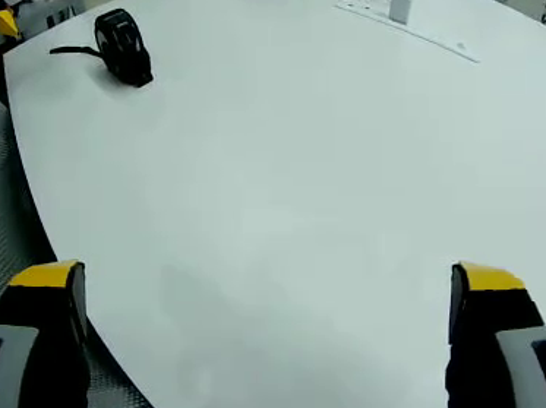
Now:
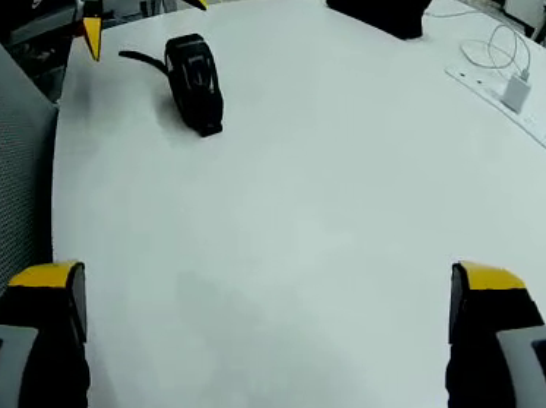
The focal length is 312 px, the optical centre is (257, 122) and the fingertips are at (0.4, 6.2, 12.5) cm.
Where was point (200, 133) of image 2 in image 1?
[136, 85]
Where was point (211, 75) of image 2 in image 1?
[136, 36]
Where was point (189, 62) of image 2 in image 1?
[118, 27]
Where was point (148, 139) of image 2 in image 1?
[92, 108]
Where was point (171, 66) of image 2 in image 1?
[104, 38]
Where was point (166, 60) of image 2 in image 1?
[96, 38]
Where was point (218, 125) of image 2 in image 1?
[150, 74]
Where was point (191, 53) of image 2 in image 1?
[117, 21]
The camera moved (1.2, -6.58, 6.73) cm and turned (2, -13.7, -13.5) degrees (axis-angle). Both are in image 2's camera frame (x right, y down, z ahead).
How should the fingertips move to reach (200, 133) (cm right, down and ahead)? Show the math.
Same point in image 1: (136, 85)
Lens distortion: too large to triangulate
Depth ~ 32.3 cm
Right of the camera = (x - centre x) * depth / focal length = (200 - 257) * 32.3 / 312 = -5.9 cm
Down from the camera = (y - centre y) * depth / focal length = (133 - 122) * 32.3 / 312 = 1.1 cm
Offset = (right, down, depth) - fingertips = (-5.9, 1.1, 32.3) - (0.4, 6.2, 12.5) = (-6.3, -5.1, 19.8) cm
Between the fingers? no
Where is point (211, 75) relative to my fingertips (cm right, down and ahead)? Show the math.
Same point in image 1: (136, 36)
Lens distortion: too large to triangulate
Depth ~ 30.8 cm
Right of the camera = (x - centre x) * depth / focal length = (211 - 257) * 30.8 / 312 = -4.5 cm
Down from the camera = (y - centre y) * depth / focal length = (75 - 122) * 30.8 / 312 = -4.6 cm
Offset = (right, down, depth) - fingertips = (-4.5, -4.6, 30.8) - (0.4, 6.2, 12.5) = (-4.9, -10.8, 18.3) cm
Between the fingers? no
